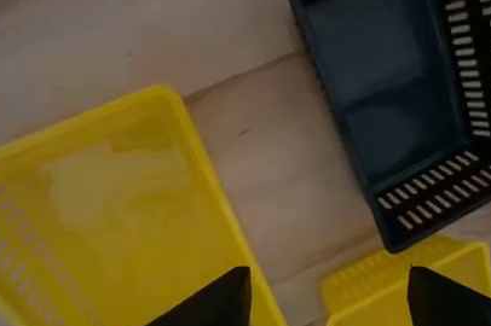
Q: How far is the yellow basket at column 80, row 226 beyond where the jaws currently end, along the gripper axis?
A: about 4.5 in
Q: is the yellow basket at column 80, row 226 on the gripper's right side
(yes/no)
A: no
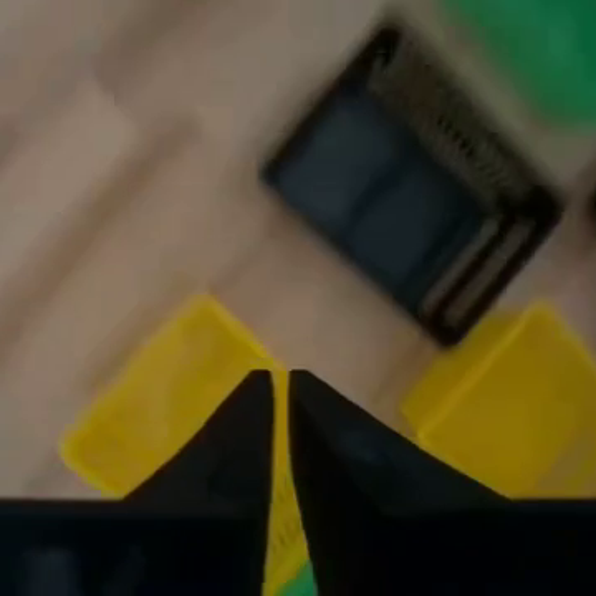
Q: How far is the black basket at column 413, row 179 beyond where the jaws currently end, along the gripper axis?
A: about 9.6 in
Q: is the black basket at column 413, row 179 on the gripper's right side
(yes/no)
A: yes
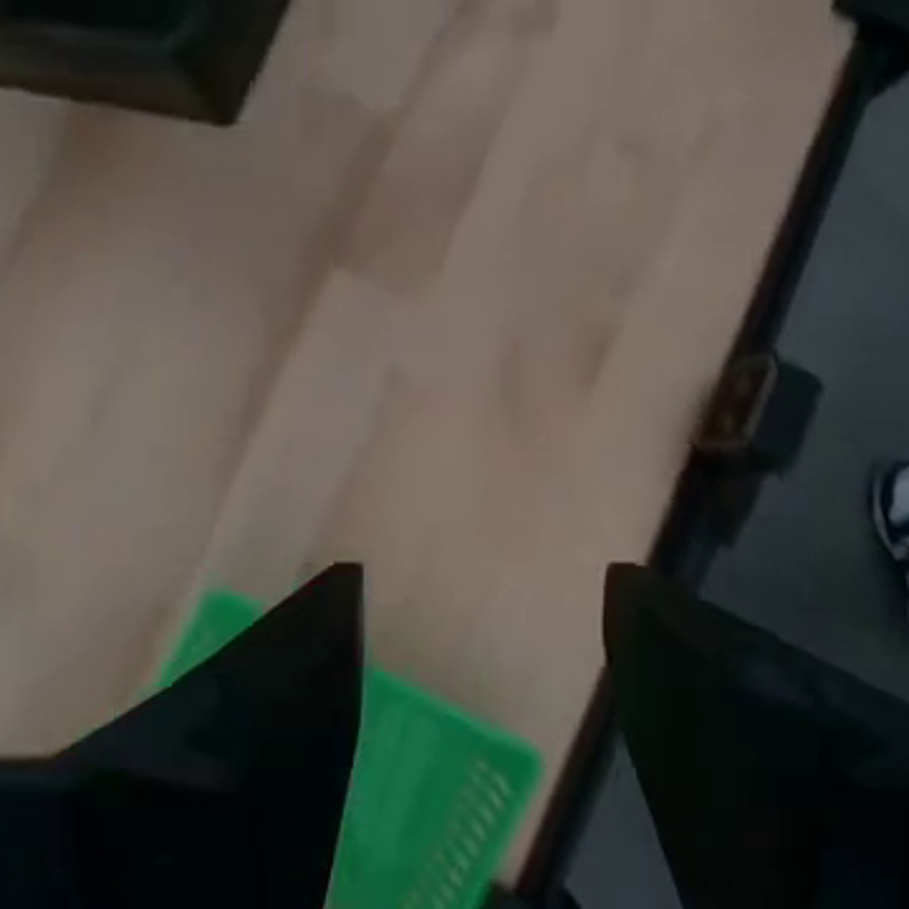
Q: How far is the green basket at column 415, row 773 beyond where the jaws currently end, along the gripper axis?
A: about 8.3 in
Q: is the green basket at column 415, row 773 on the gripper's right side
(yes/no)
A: no
